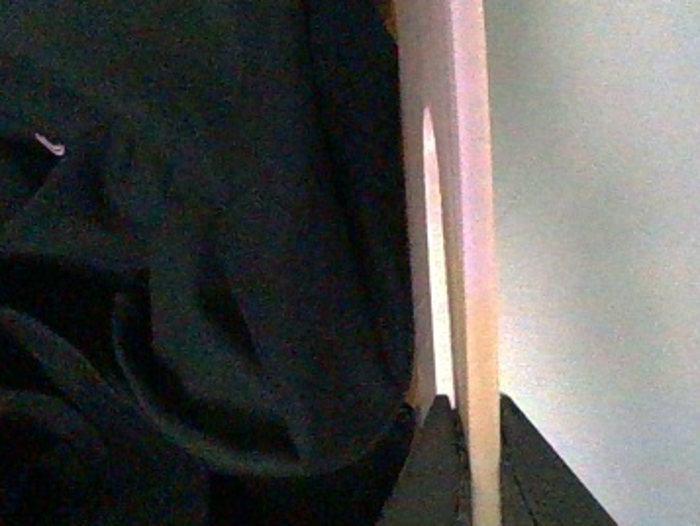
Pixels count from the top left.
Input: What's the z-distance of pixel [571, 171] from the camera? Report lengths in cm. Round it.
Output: Somewhere near 31 cm.
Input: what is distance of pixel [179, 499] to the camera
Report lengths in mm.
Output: Maybe 263 mm.
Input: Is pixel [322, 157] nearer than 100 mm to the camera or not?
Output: No.
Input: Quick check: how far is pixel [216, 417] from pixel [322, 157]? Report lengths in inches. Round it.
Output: It comes to 3 in.
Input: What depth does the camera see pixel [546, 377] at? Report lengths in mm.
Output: Close to 327 mm.
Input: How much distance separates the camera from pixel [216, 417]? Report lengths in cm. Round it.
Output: Roughly 22 cm from the viewpoint.
